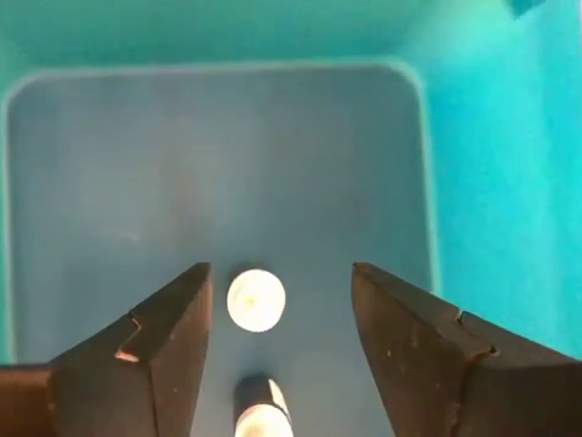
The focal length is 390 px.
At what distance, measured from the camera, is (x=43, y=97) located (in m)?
0.142

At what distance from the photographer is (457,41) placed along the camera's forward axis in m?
0.141

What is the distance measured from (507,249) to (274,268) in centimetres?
7.9

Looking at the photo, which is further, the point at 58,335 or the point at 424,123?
the point at 424,123

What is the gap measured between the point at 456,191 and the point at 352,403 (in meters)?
0.091

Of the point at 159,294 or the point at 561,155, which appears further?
the point at 561,155

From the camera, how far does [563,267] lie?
0.112 meters

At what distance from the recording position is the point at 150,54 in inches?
5.60

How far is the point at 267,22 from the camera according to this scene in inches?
5.26

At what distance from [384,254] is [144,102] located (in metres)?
0.112

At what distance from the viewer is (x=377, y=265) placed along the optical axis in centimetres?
16.2

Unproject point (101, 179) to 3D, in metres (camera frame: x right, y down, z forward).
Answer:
(-0.073, -0.015, 0.146)

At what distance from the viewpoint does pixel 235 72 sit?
155 millimetres

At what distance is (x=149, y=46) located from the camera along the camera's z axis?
138 mm

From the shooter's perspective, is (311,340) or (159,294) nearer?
(159,294)

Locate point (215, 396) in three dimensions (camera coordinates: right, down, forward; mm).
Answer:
(-30, 69, 151)

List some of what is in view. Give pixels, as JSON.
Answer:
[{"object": "small white-capped bottle", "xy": [255, 301]}]

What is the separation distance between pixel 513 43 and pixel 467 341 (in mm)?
98
